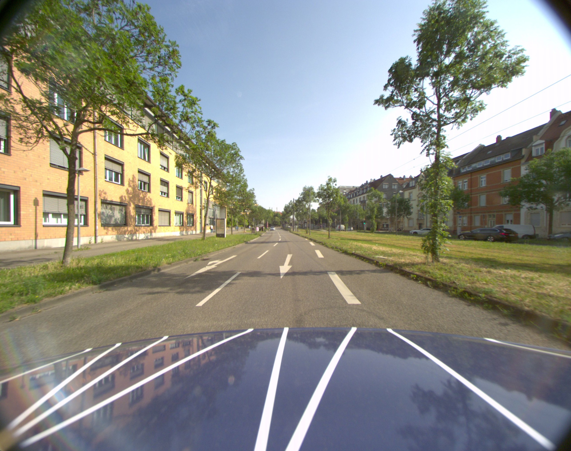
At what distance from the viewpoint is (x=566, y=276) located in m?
6.03

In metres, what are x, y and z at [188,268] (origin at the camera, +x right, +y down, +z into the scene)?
(-4.11, 1.72, 8.38)

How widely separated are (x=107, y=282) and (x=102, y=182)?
46.3 feet

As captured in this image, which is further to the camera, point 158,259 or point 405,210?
point 405,210

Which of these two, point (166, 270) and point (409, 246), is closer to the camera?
point (166, 270)

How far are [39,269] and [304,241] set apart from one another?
1755cm

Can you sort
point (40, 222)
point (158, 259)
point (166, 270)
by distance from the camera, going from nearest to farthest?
point (166, 270) → point (158, 259) → point (40, 222)

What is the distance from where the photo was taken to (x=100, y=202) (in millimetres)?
15184

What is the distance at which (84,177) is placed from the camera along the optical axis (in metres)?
13.9

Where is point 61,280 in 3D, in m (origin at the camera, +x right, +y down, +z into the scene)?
(-6.27, 1.48, 5.59)

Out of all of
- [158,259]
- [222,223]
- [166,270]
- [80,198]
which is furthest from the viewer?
[222,223]

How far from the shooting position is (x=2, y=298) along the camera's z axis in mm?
4198

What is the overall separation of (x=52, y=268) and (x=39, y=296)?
2.94 m

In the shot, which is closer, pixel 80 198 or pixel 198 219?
pixel 80 198

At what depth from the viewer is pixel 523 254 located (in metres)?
10.9

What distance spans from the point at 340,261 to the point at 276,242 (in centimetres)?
1125

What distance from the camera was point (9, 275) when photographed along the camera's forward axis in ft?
19.3

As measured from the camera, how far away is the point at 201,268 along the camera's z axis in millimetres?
8323

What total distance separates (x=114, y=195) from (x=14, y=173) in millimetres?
6285

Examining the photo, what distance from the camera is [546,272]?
6557 mm

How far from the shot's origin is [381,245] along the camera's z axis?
53.8 feet

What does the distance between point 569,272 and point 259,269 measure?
10336mm

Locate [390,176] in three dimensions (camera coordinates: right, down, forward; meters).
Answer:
(37.75, -18.86, 73.27)
